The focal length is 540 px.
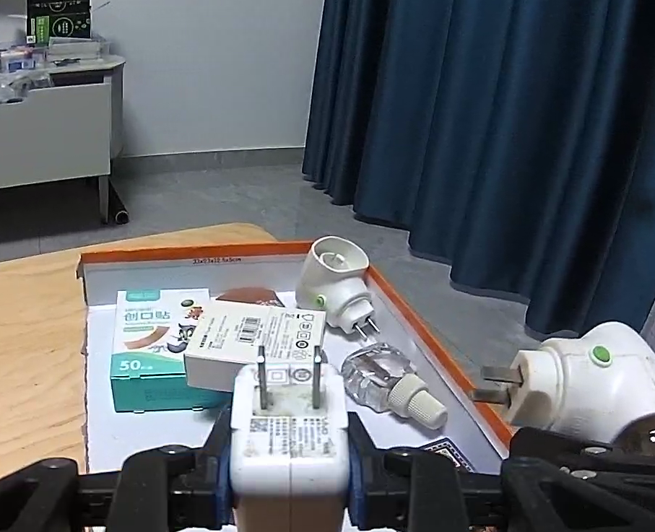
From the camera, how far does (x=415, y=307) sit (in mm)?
1226

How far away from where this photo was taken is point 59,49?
1.26 metres

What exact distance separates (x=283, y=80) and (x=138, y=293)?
5.214 feet

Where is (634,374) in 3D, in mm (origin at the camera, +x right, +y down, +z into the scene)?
(116, 39, 176)

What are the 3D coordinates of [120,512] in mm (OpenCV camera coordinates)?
(-32, 39, 74)

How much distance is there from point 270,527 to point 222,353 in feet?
0.59

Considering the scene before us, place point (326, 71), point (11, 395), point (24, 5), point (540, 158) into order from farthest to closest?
1. point (326, 71)
2. point (24, 5)
3. point (540, 158)
4. point (11, 395)

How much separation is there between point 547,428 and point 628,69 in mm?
978

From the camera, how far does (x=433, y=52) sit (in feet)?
4.48

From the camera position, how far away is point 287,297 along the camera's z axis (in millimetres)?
438

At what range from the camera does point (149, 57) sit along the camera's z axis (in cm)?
155.0

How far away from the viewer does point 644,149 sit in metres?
0.88

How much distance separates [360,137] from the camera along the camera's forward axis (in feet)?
5.33

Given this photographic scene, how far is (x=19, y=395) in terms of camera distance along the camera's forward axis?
29.8 centimetres

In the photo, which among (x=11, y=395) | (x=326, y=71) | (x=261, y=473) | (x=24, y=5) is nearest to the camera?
(x=261, y=473)

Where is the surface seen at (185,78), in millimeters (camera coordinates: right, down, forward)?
(-451, -616, 1639)

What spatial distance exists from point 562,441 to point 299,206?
4.985ft

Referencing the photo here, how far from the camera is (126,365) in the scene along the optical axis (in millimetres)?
296

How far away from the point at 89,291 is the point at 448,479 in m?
0.36

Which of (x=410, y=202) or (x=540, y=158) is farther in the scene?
(x=410, y=202)

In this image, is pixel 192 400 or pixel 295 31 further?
pixel 295 31

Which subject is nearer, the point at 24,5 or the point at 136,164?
the point at 24,5

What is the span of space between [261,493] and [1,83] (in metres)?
1.27
